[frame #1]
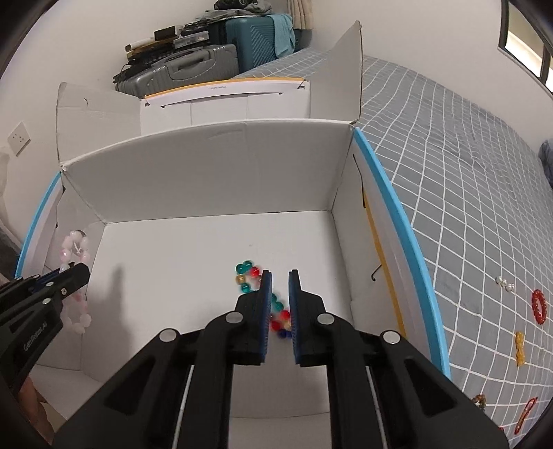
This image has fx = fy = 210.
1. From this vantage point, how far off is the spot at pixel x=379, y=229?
131 mm.
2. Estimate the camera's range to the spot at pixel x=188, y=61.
497 mm.
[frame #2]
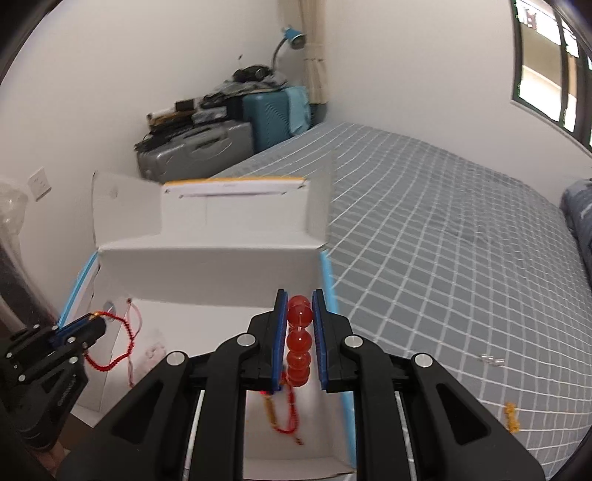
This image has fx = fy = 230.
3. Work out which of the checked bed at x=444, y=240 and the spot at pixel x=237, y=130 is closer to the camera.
The checked bed at x=444, y=240.
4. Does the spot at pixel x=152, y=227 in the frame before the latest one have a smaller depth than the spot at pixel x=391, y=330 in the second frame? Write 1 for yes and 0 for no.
1
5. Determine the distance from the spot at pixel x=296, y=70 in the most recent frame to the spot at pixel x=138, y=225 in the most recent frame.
1107 mm.
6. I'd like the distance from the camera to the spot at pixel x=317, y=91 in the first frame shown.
290 mm.
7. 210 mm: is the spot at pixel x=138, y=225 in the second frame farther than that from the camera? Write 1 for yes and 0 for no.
1
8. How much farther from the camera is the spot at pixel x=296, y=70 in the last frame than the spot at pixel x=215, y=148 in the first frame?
792 mm.
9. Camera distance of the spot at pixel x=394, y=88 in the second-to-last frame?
585 mm.
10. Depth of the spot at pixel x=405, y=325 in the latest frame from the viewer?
305 mm.
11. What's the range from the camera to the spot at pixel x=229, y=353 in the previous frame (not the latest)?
69 mm.
